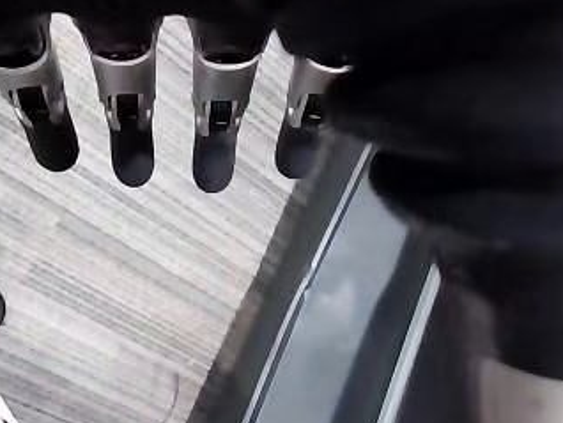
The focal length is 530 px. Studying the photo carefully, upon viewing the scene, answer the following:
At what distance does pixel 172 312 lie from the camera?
636mm

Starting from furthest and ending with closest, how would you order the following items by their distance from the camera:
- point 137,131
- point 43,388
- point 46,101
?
point 43,388 > point 137,131 > point 46,101

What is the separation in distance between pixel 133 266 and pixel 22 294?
13.1cm

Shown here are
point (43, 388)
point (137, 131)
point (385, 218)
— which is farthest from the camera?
point (385, 218)

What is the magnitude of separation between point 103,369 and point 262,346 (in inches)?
7.35

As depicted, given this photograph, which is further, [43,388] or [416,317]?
[416,317]

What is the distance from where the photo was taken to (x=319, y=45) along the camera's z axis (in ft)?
0.238

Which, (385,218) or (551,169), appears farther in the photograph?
(385,218)

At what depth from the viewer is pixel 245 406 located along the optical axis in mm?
547

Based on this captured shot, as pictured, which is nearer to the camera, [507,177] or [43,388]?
[507,177]

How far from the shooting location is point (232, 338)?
67.6 cm

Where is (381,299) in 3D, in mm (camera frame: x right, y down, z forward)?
(116, 105, 644)

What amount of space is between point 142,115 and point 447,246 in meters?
0.111

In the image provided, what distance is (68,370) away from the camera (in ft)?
1.820

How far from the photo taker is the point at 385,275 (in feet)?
2.138

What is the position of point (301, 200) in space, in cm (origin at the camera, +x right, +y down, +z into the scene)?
(2.6, -1.2, 75.7)

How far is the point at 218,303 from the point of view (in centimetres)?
67.3

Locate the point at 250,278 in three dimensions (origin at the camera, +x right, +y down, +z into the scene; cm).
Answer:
(-4.0, 8.8, 70.4)

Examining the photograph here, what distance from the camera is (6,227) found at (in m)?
0.542

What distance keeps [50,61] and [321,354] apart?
0.509 metres

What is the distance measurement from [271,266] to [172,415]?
0.233 metres

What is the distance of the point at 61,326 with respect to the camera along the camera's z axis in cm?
55.9

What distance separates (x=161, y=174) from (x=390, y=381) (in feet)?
1.202
